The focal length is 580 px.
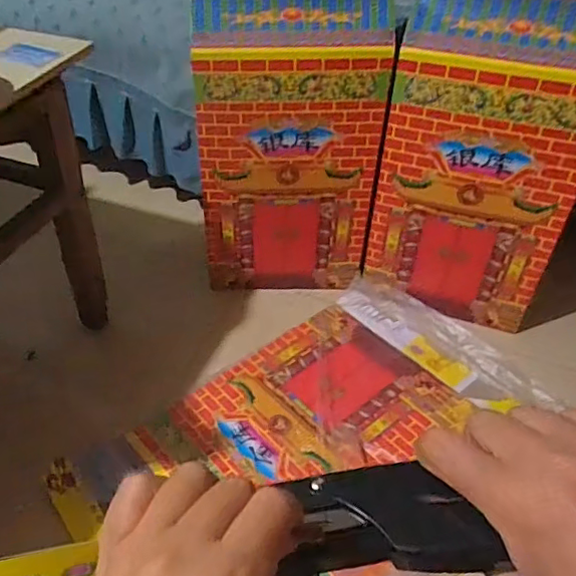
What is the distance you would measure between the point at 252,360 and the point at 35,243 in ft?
1.48

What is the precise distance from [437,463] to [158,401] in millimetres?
842

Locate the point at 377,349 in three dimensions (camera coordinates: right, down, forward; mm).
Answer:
(172, 121, 1137)

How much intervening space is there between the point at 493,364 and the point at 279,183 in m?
0.51

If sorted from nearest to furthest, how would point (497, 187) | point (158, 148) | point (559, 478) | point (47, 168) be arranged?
point (559, 478) → point (47, 168) → point (497, 187) → point (158, 148)

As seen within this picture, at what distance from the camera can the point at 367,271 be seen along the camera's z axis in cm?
121.9

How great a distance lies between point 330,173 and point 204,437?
20.38 inches

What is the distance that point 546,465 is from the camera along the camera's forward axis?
243 millimetres

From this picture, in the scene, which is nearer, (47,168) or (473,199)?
(47,168)

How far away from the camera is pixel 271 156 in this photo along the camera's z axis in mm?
1049

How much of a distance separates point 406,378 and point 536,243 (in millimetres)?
321

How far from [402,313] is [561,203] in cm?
35.0

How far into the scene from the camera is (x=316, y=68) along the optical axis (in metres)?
0.95

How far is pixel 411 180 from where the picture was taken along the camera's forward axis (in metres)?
1.05

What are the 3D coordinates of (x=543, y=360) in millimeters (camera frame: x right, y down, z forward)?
(546, 159, 1288)

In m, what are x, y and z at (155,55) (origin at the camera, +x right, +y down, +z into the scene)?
(-0.277, -0.477, 1.231)

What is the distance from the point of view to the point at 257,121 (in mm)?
1006

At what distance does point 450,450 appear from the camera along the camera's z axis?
0.860 ft

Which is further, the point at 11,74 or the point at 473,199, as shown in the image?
the point at 473,199

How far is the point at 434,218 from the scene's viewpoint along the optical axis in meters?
1.08

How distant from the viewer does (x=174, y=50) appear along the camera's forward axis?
1228 millimetres

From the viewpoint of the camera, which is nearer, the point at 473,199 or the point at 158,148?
the point at 473,199

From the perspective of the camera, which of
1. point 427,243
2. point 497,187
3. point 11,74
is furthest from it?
point 427,243
